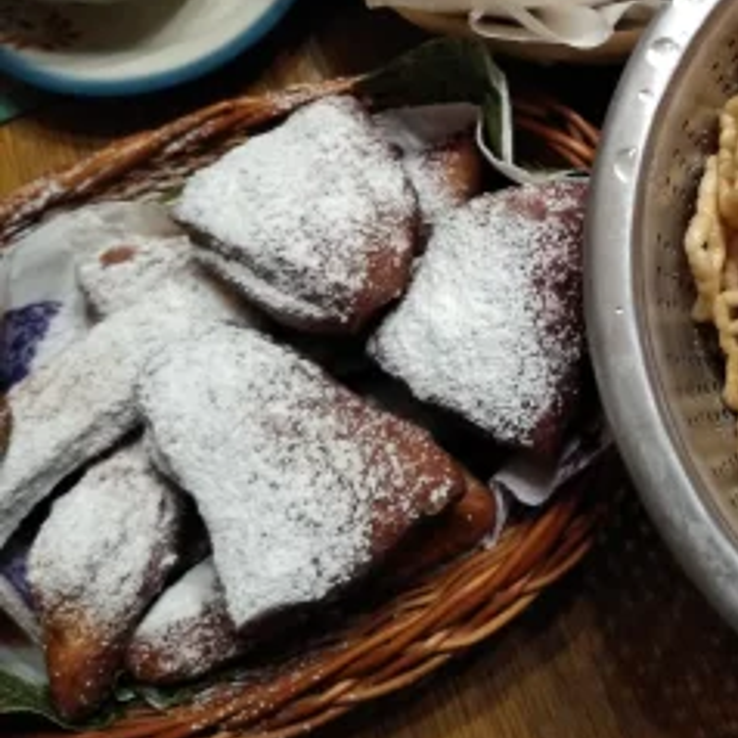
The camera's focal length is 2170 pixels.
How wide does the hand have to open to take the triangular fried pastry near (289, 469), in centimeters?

The triangular fried pastry near (289, 469): about 8.8 cm.

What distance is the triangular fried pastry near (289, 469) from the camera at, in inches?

Approximately 25.2 in.

